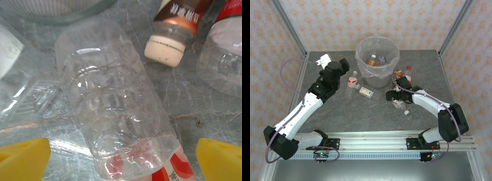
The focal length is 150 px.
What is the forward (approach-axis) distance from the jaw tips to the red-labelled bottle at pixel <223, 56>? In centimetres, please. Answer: 2.8
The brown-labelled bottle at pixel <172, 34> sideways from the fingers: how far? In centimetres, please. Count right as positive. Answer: 3.8
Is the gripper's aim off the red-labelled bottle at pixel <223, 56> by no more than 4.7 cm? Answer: nope
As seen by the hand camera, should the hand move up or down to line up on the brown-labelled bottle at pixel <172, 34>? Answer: up
